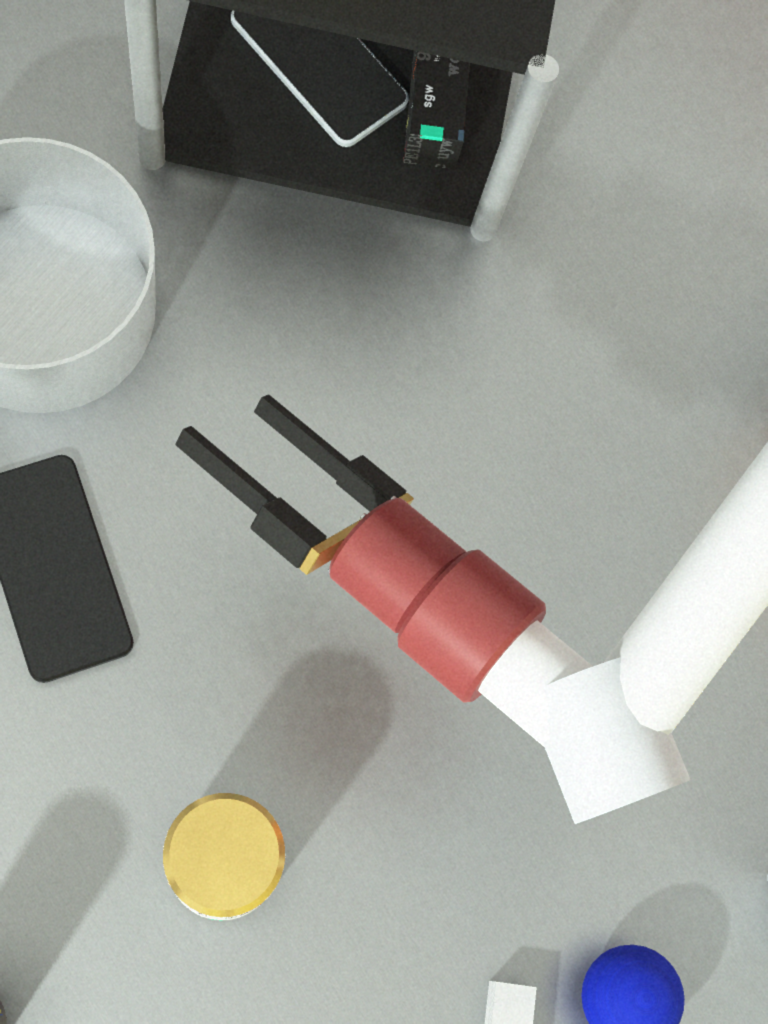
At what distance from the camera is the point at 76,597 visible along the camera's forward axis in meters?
1.076

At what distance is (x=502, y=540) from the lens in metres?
1.128

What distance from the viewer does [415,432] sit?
45.00 inches

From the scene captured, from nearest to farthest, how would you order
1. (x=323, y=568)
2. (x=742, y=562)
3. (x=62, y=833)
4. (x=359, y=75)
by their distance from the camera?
(x=742, y=562)
(x=62, y=833)
(x=323, y=568)
(x=359, y=75)

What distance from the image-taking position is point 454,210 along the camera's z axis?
1.182 m

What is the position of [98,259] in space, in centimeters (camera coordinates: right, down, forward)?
(-21.1, -18.6, 114.9)

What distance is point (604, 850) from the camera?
1075mm

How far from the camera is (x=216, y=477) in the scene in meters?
0.876

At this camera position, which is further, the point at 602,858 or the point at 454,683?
the point at 602,858

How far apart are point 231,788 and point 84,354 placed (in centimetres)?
30.9

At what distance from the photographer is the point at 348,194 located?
1178 millimetres

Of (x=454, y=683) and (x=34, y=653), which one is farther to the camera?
(x=34, y=653)

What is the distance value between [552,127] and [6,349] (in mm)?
456

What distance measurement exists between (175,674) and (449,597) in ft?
0.995

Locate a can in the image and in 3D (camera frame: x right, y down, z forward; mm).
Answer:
(223, 856), at (-97, 208, 940)

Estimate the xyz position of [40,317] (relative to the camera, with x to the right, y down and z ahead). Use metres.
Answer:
(-0.250, -0.141, 1.132)

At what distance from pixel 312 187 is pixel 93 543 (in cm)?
31.9

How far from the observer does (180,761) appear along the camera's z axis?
3.482ft
